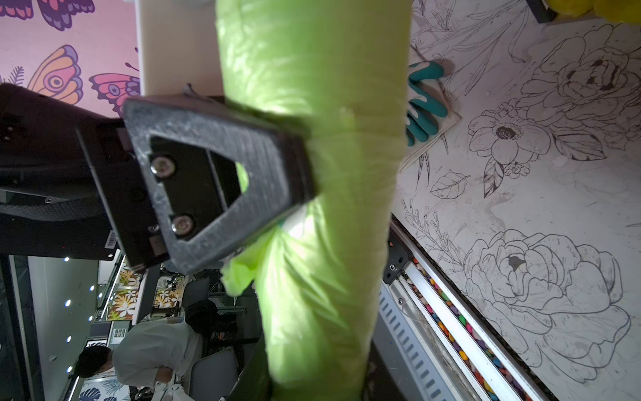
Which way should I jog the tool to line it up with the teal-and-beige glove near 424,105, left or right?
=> right
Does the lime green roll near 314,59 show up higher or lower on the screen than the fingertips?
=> higher
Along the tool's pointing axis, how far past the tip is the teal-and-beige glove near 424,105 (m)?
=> 0.333 m
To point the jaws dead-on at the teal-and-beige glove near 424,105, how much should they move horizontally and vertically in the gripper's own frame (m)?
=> right 0.177 m, then up 0.048 m
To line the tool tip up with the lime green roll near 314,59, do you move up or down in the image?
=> up
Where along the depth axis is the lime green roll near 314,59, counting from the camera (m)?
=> 0.050 m
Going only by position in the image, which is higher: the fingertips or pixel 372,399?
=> the fingertips
